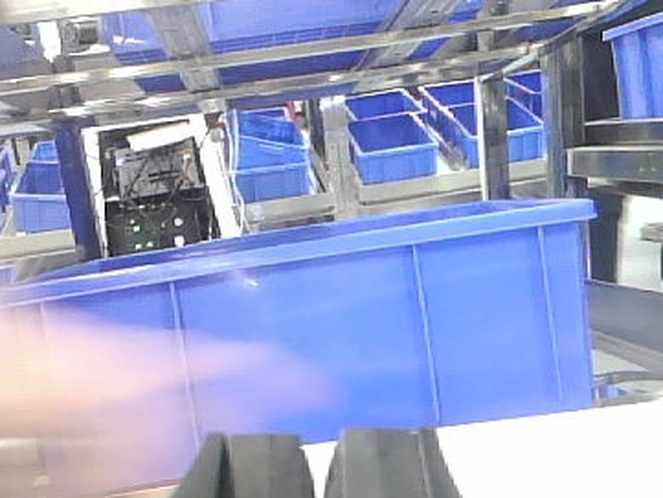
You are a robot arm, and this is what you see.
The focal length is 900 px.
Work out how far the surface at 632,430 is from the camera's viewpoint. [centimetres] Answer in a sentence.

Measured from the camera, the surface at 632,430 is 59.0 cm away.

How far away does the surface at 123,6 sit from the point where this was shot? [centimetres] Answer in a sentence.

Along the camera's viewing axis, the surface at 123,6 is 63.6 cm out.

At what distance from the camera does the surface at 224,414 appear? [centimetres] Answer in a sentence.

From the lens, the surface at 224,414 is about 70.6 cm away.

